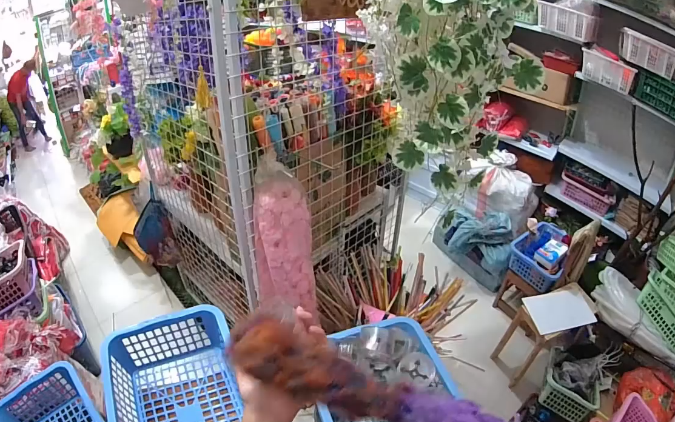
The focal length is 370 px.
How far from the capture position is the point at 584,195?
2.063 metres

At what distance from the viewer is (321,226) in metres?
1.286

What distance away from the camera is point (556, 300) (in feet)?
4.868

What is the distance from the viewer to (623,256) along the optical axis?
5.491ft

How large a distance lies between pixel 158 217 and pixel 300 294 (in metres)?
0.959

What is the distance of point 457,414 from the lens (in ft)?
1.171

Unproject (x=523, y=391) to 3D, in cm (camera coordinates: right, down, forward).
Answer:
(94.9, 86.4, 152.2)

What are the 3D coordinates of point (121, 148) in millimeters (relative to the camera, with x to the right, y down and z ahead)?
(-1293, -403, 1959)

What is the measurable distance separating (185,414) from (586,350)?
1676 mm

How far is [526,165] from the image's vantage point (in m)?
2.195

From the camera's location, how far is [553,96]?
189.3cm

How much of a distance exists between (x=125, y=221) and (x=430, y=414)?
2.278 meters

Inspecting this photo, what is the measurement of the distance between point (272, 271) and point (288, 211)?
0.576ft

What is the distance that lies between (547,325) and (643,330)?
54.0 cm

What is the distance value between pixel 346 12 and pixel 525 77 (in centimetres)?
47.8

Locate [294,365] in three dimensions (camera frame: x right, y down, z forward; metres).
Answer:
(-0.037, 0.139, 0.311)

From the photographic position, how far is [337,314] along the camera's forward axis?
1.260 meters

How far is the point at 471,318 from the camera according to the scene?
6.676ft
